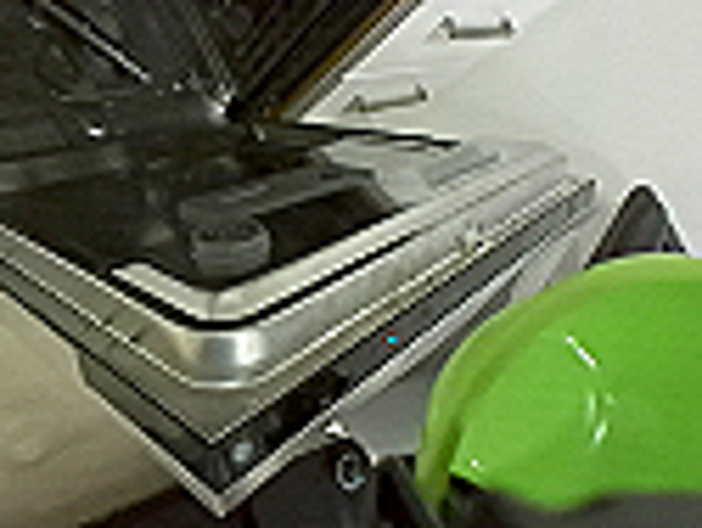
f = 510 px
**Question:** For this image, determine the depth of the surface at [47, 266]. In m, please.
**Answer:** roughly 0.377 metres

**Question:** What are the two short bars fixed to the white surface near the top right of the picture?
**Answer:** Metal handles

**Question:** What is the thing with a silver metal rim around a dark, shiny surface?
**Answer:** An appliance, probably a stove

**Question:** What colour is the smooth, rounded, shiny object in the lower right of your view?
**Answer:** It is bright green.

